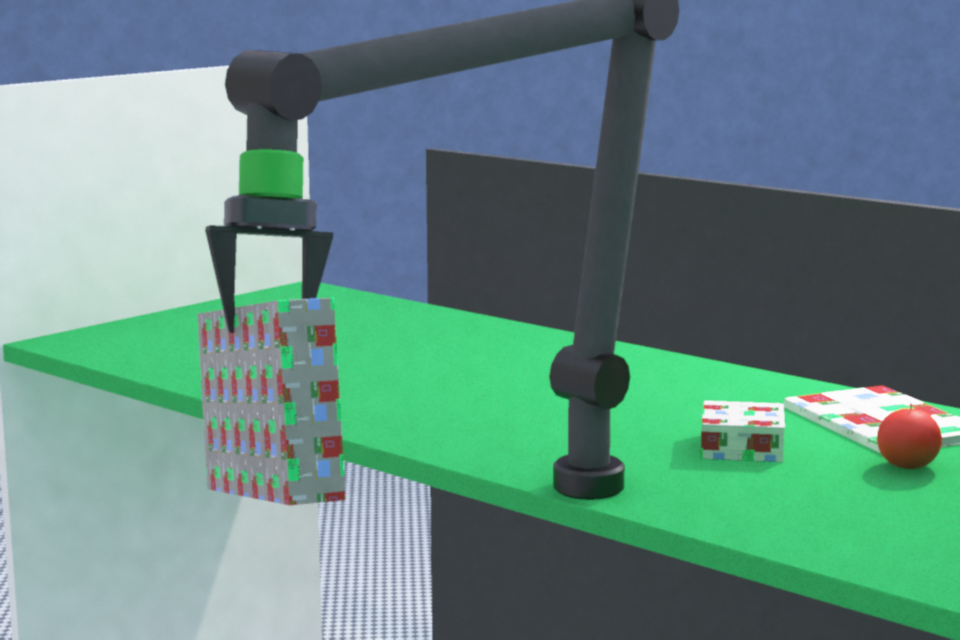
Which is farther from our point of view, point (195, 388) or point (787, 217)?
point (787, 217)

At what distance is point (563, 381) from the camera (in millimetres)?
2069

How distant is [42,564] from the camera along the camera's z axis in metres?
2.98

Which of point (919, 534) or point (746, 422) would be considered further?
point (746, 422)

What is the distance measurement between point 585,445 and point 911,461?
1.388 feet

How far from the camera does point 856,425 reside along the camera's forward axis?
232.6 centimetres

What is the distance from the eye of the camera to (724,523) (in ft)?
6.54

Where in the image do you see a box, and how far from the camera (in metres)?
(742, 431), 2.213 metres

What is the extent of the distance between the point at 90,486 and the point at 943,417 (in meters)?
1.50

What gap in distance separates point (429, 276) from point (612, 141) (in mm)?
1622

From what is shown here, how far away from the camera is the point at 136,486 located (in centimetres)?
310.9

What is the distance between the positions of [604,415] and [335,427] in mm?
565

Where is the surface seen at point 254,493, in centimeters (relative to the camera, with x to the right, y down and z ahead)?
(-21.9, 16.9, 167.0)

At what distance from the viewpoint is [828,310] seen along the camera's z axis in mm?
2985

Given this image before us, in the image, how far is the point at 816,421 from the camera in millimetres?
2387

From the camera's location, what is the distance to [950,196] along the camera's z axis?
18.825 ft

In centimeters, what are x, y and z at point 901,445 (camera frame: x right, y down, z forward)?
(52.8, 15.7, 215.1)

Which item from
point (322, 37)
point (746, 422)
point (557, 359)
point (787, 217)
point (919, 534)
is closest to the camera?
point (919, 534)
